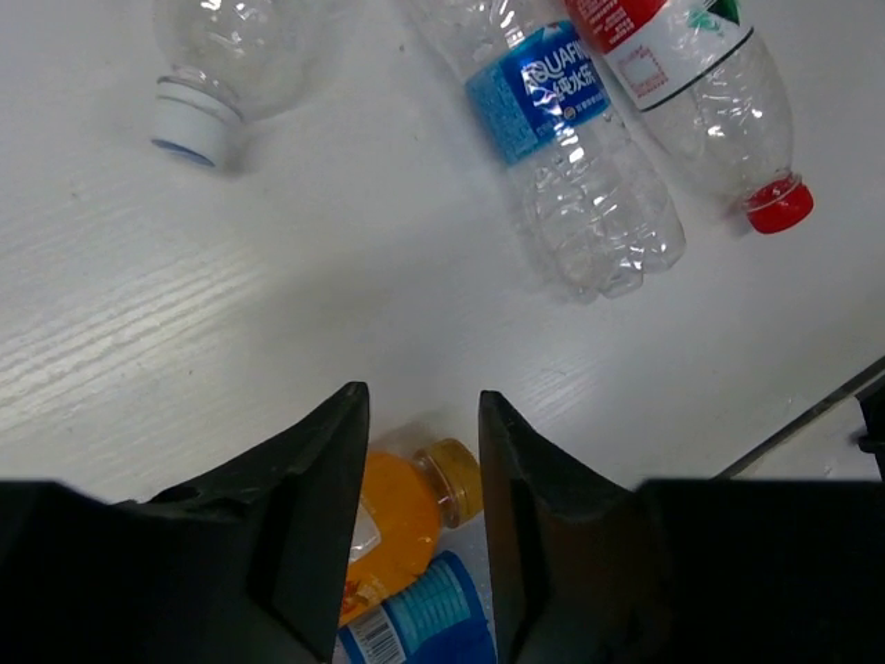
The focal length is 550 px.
> The orange bottle remains still. In the picture, must the white cap near <198, 127> travel down or up to get to it?
down
> Tell me: left or right, which way does the white cap near <198, 127> have to move in this photo to be in line with the gripper?
right
> Determine if the orange bottle sits right or left of the white cap near <198, 127> in the picture.
right
